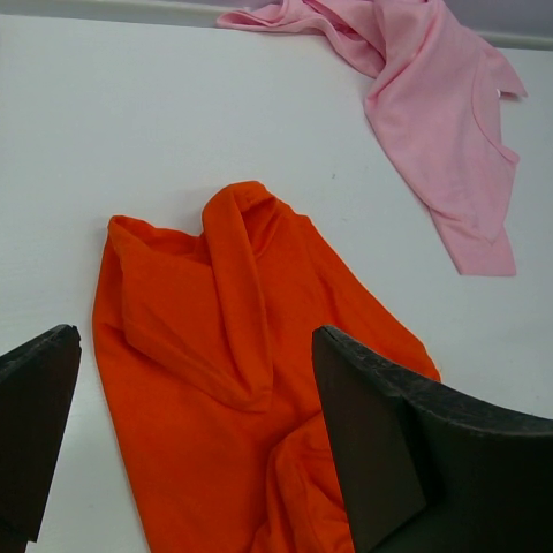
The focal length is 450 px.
The range from the camera to the orange cloth located at (206, 317) is 36.7 cm.
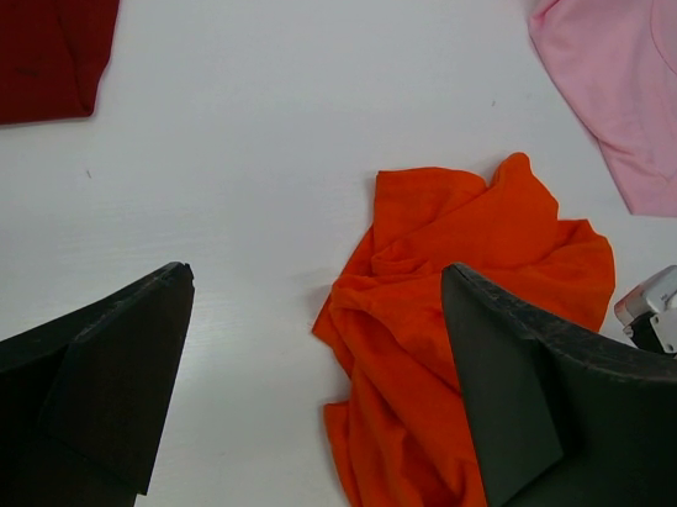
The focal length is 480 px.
The range from the camera to the orange cloth located at (400, 433) is 31.3 cm.
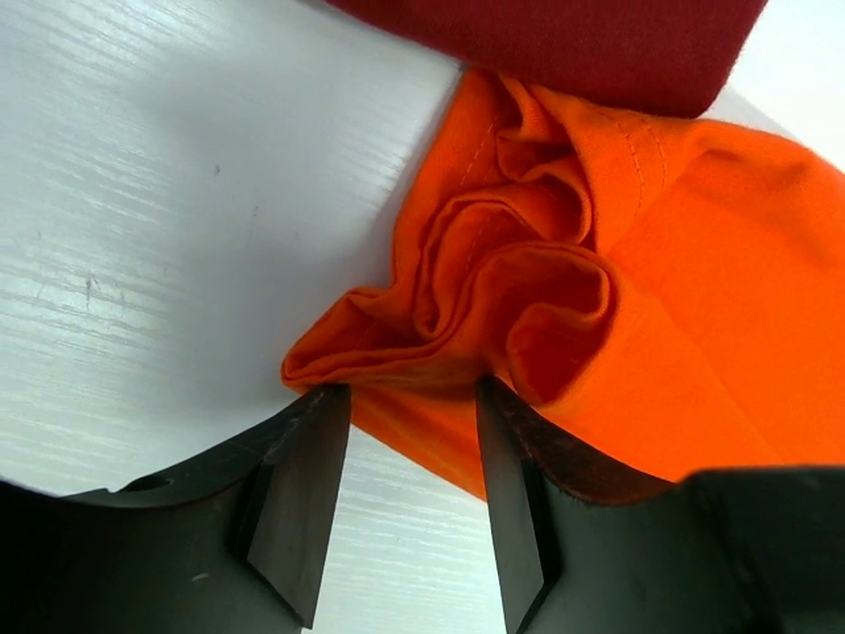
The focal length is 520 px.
The range from the camera to the orange t-shirt located at (641, 267) is 16.1 cm.
